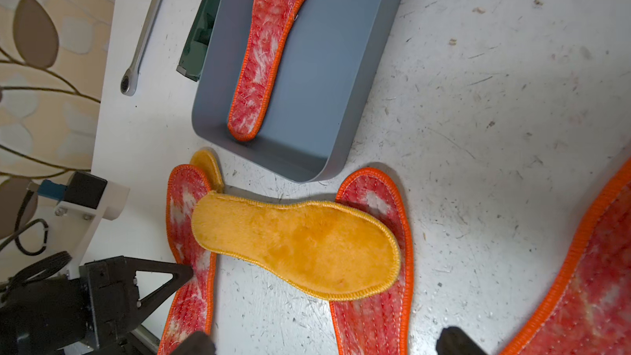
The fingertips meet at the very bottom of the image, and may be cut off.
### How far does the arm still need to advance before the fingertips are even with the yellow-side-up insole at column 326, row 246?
0.122 m.

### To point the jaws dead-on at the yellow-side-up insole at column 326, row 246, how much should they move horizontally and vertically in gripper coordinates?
Right 0.004 m, then down 0.049 m.

